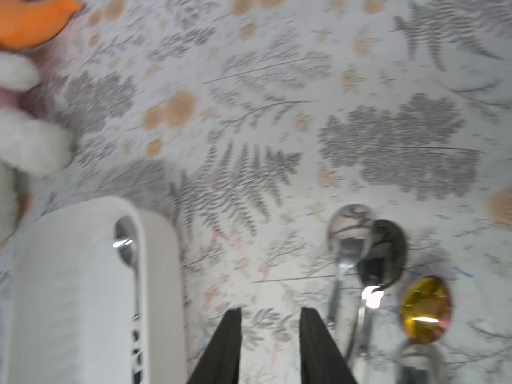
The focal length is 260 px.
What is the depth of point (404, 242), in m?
0.21
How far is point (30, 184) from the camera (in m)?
0.37
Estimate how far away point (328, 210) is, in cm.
23.4
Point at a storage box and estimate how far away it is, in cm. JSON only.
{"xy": [75, 305], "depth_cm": 29.1}
